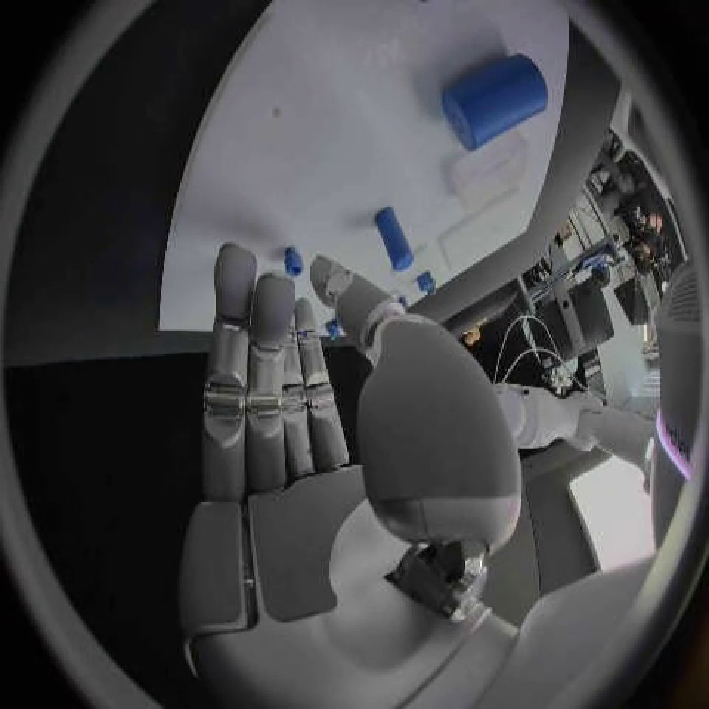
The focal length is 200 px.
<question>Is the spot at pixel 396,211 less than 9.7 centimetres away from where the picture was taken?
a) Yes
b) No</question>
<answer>b</answer>
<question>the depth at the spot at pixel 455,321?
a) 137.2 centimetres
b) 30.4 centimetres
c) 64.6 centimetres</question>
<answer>a</answer>
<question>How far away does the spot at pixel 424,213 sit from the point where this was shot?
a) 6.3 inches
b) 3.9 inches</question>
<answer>a</answer>
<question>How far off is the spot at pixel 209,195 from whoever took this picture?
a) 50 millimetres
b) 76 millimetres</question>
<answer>b</answer>
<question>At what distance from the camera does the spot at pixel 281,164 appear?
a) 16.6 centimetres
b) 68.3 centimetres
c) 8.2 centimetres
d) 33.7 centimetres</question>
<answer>c</answer>
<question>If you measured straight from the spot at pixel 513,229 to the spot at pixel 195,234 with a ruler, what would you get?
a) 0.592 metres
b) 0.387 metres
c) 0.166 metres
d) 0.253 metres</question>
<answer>b</answer>
